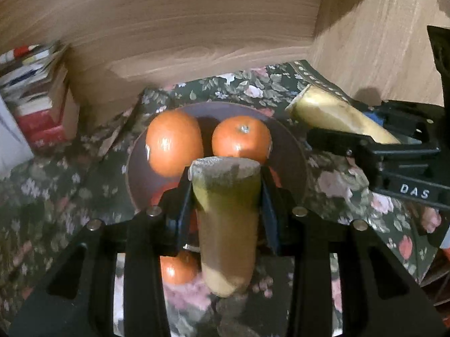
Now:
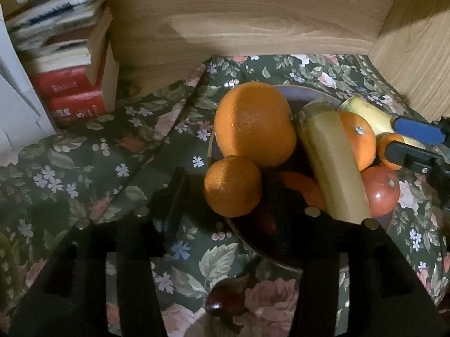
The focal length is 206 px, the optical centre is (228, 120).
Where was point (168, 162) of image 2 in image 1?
[106, 171]
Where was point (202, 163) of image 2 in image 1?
[128, 170]
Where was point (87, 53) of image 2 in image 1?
[49, 100]
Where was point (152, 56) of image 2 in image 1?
[102, 96]
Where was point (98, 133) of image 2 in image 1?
[61, 154]
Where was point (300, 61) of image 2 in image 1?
[224, 80]
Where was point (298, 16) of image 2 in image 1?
[217, 40]
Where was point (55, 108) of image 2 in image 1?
[34, 139]
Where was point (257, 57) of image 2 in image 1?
[184, 84]
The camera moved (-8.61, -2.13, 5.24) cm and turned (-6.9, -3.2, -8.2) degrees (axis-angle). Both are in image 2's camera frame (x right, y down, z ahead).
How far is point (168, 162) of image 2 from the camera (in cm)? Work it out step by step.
Same point in image 1: (106, 171)
Lens distortion: too large to triangulate
Depth ≈ 16.8 cm
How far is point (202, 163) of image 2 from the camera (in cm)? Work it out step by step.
Same point in image 1: (128, 170)
Lens distortion: too large to triangulate
Depth ≈ 17.1 cm
